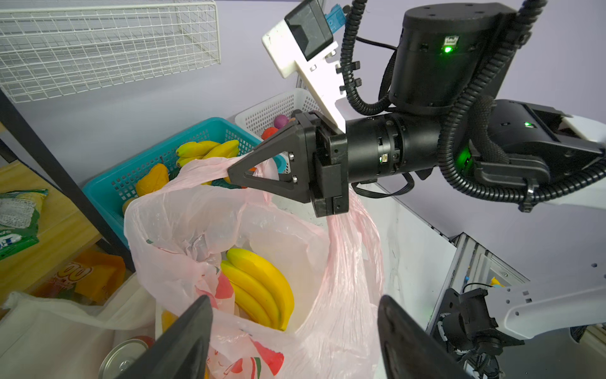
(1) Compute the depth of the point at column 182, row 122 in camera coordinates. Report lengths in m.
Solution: Roughly 0.576 metres
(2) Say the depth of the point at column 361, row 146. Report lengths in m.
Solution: Roughly 0.185 metres
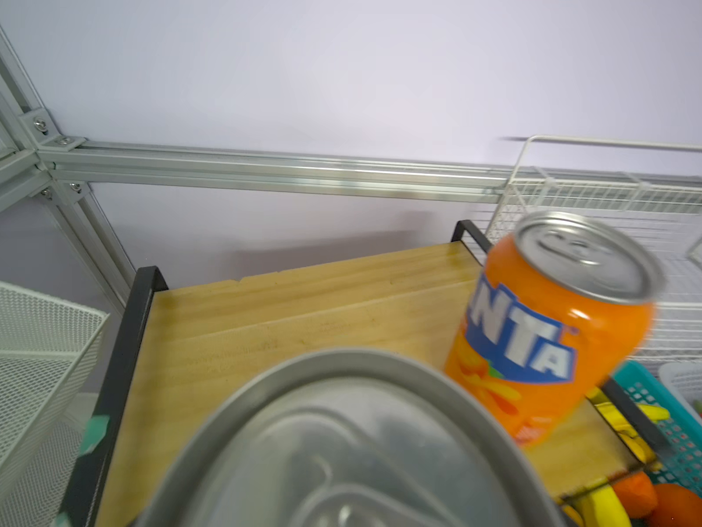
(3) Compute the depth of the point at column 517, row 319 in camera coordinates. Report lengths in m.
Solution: Roughly 0.118 metres
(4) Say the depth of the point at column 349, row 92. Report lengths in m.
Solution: Roughly 0.280 metres
